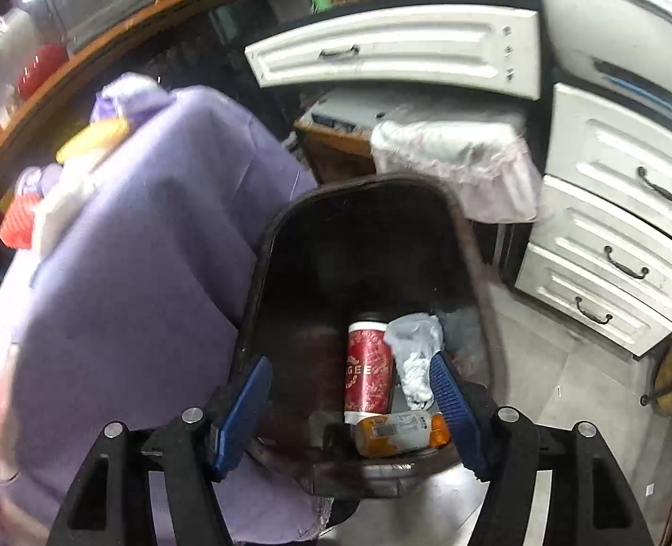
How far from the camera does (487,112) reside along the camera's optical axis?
1.470ft

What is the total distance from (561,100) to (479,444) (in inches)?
18.38

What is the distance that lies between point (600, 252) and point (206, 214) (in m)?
0.612

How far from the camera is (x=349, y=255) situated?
41.7 cm

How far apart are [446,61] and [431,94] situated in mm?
252

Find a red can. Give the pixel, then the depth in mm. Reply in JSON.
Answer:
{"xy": [369, 369], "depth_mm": 430}

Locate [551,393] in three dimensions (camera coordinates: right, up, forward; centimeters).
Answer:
(51.4, -28.9, 52.1)

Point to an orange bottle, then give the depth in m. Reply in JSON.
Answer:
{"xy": [402, 434], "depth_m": 0.342}

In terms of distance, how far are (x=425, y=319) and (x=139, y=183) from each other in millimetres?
407

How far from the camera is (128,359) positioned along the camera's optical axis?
0.357 feet

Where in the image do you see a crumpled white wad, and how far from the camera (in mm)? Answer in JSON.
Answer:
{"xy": [416, 355], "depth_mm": 423}

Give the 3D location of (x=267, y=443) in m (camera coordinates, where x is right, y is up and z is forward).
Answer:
(-0.053, -0.128, 0.192)

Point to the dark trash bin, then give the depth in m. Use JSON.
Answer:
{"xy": [264, 258], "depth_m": 0.293}

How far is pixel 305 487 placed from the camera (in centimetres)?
15.8

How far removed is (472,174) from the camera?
474 millimetres

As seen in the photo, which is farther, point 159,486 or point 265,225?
point 265,225

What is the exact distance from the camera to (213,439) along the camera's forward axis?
0.066 m

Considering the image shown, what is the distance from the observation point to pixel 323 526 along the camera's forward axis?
213mm

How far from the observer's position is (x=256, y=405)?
93mm

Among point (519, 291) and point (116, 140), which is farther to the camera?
point (519, 291)

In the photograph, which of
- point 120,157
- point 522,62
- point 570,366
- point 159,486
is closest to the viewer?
point 159,486
